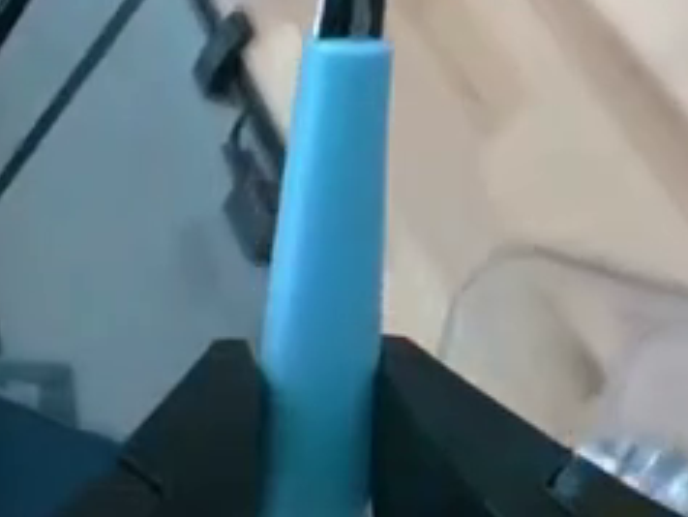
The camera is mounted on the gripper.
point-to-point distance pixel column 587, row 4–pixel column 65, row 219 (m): 2.093
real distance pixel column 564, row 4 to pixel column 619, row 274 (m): 0.134
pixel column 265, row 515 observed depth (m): 0.098
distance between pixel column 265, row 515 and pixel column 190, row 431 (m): 0.023
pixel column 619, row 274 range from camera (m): 0.427
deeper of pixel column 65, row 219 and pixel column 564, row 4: pixel column 65, row 219
